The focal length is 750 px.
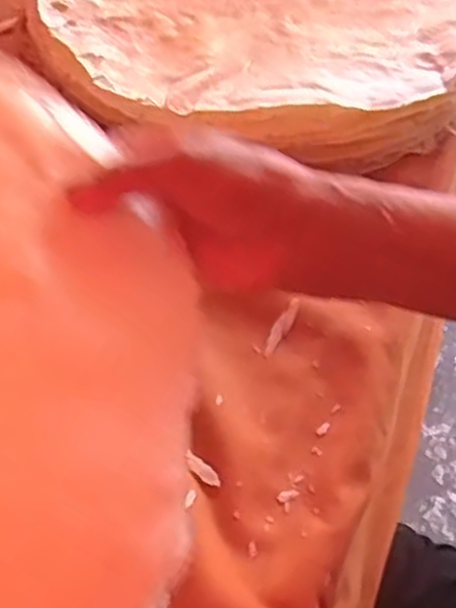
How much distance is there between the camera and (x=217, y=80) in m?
0.510

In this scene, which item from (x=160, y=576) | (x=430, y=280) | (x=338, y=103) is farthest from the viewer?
(x=338, y=103)

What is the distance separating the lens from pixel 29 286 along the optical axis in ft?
1.044

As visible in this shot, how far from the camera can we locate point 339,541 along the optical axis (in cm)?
36.9

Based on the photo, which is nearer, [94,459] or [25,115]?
[94,459]

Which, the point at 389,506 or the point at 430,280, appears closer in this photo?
the point at 430,280

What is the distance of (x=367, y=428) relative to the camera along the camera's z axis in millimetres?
407

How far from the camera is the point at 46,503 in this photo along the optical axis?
28.6cm

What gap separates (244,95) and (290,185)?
0.194 metres

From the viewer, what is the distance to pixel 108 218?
0.334 m

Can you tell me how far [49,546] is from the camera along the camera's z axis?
0.281 meters

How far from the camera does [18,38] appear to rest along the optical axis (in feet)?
1.927

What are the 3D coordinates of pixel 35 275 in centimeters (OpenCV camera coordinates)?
(-8.1, -1.2, 32.0)

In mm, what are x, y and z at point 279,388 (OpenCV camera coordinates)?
(29, 47, 418)

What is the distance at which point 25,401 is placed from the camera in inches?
11.84

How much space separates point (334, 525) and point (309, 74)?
0.981 feet

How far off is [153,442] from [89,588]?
58 mm

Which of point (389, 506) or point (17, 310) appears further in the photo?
point (389, 506)

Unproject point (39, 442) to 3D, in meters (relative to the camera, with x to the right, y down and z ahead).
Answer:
(-0.074, 0.054, 0.295)

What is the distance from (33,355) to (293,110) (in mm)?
251

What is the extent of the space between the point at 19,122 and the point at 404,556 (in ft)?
1.493

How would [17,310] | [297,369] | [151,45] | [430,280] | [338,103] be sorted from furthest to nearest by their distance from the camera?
[151,45] → [338,103] → [297,369] → [430,280] → [17,310]

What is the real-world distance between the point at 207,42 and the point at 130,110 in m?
0.093
